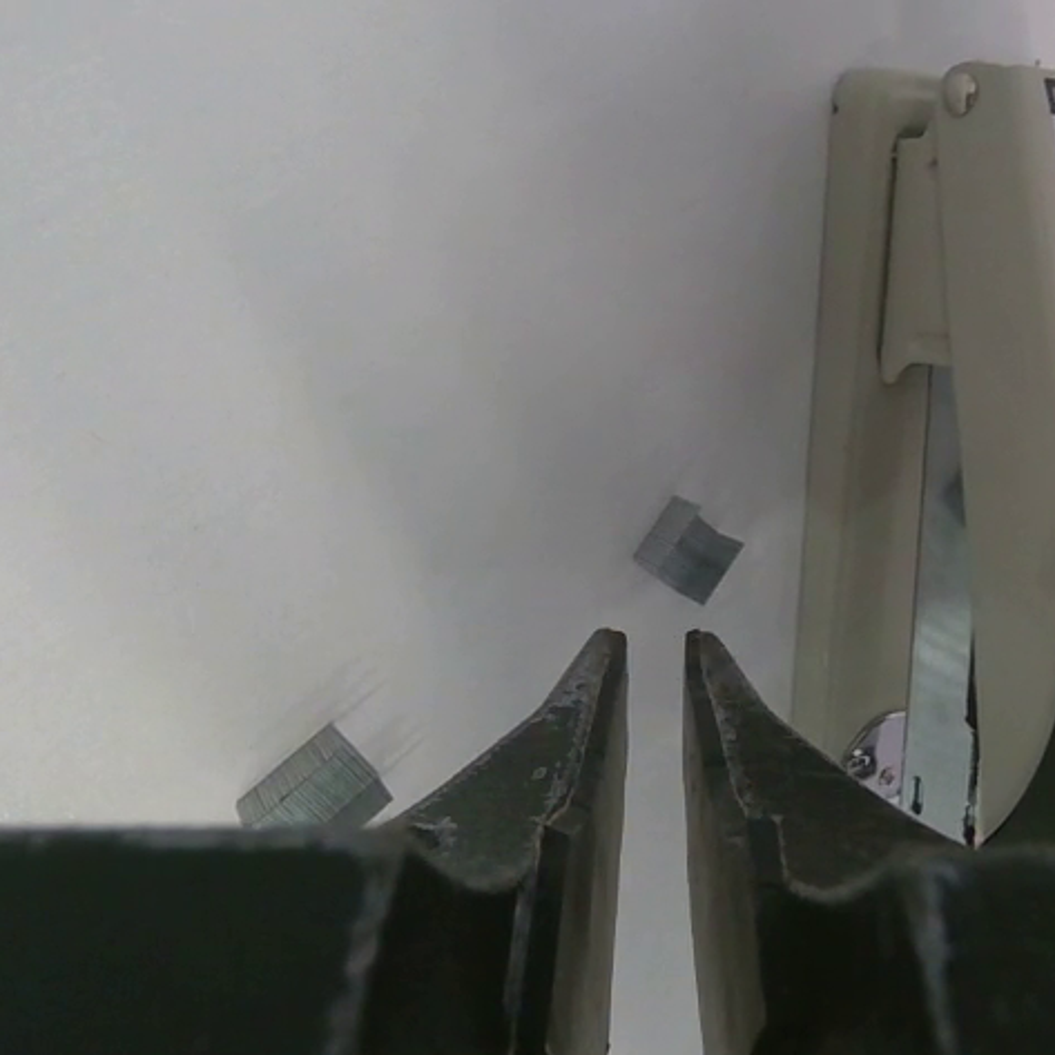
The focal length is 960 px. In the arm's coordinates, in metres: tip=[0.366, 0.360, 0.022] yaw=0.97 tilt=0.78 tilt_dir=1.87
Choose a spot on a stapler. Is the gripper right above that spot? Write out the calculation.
Stapler: pixel (993, 636)
Spot straight below the gripper: (607, 616)
Error right in the picture ~ 0.047 m
Error up in the picture ~ 0.001 m
Picture right, in the arm's axes = (cos(yaw), sin(yaw)) = (cos(0.97), sin(0.97)) = (0.565, 0.825)
Picture up, in the arm's axes = (-sin(yaw), cos(yaw)) = (-0.825, 0.565)
Move = error right * picture right + error up * picture up = 0.047 * (0.565, 0.825) + 0.001 * (-0.825, 0.565) = (0.026, 0.039) m
New position = tip + move = (0.366, 0.360) + (0.026, 0.039) = (0.392, 0.399) m
Distance to move = sqrt(0.026**2 + 0.039**2) = 0.047 m
Lined up (within 0.02 m)? 0.047 >= 0.02, so no
